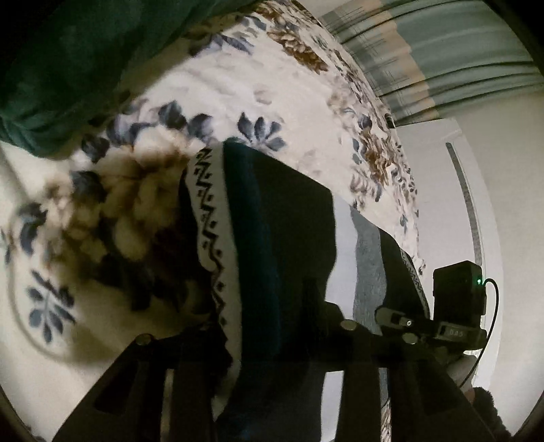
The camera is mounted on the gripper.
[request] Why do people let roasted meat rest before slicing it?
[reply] Resting helps the meat hold on to more of its juices when it is cut.
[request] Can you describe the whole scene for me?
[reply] The view is tilted and looks over what seems to be a bed covered in pale fabric with a flower and leaf print. A dark cloth with a patterned border is spread across it, and black mechanical parts show along the bottom and right. Greenish fabric can be seen in the upper corners.
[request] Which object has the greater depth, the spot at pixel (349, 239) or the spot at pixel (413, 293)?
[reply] the spot at pixel (413, 293)
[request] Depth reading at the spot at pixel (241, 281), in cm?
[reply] 7.8 centimeters
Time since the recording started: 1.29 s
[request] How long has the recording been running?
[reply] 1.29 s
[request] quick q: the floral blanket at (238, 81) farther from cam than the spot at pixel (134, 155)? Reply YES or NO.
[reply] YES
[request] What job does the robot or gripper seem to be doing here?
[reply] Handling a piece of cloth
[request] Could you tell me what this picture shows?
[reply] A dark piece of cloth with a light patterned edge lies on flowery bedding, with black gripper parts in front of it.
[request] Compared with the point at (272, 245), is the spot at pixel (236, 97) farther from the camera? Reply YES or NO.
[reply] YES
